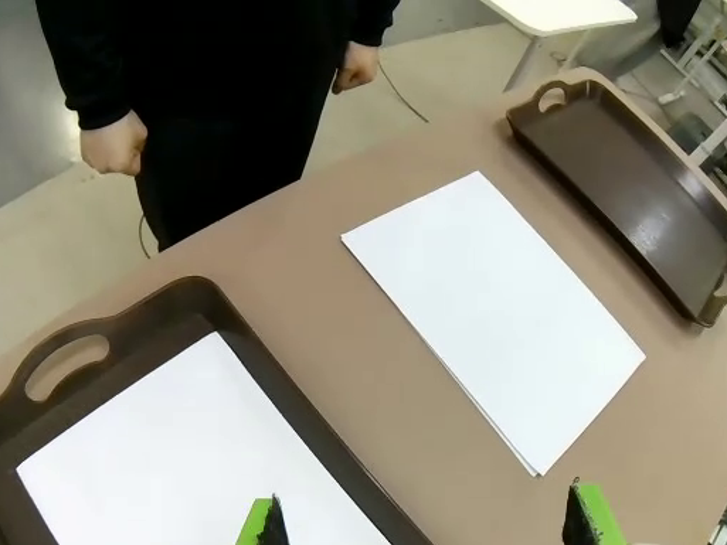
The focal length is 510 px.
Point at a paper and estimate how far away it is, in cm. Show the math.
Position in the image: (530, 344)
Edge pixels: (415, 201), (592, 420)
Apparent size = sqrt((592 - 415)**2 + (420 - 201)**2) = 282 px
Real size ~ 29.7 cm
Distance from the camera = focal length * real size / apparent size = 510 * 29.7 / 282 = 53.7 cm
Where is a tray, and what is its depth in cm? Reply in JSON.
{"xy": [628, 179], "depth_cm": 67.6}
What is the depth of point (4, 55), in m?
1.549
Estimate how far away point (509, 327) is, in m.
0.507
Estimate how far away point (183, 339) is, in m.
0.404
